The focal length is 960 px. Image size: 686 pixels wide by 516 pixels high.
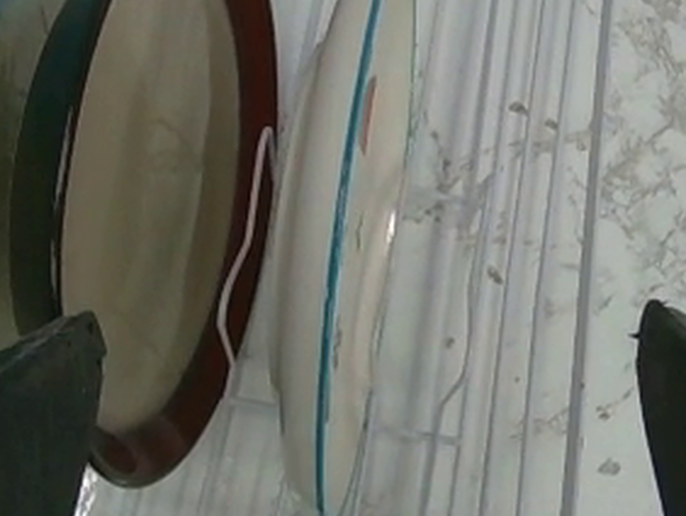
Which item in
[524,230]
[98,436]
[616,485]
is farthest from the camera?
[524,230]

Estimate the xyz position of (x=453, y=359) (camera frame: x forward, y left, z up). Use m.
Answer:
(0.445, -0.052, -0.046)

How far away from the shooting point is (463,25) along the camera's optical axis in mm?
497

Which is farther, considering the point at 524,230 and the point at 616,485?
the point at 524,230

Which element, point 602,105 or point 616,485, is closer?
point 616,485

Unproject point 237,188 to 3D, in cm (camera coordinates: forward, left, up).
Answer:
(40.7, 4.5, 3.0)

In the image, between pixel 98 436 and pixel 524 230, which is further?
pixel 524 230

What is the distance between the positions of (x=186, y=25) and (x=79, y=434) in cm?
24.8

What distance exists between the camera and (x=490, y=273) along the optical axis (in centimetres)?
46.0

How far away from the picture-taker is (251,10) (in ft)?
1.25

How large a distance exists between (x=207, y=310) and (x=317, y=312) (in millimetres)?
159

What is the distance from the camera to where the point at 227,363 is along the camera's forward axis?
40.1 cm

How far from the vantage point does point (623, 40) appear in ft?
1.68

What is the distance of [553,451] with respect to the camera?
44.1 centimetres

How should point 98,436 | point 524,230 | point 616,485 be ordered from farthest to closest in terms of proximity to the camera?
point 524,230 → point 616,485 → point 98,436

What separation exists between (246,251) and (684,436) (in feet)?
0.97

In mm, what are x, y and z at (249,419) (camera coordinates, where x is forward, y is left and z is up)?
(421, 40, -70)

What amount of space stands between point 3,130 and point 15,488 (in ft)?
0.76

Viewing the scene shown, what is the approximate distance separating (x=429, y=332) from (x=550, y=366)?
61mm

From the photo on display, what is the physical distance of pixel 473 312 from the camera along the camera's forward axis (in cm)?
45.0

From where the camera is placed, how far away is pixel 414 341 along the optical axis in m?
0.44

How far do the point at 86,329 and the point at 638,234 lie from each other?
38.5cm

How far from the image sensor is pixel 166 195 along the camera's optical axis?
381 mm
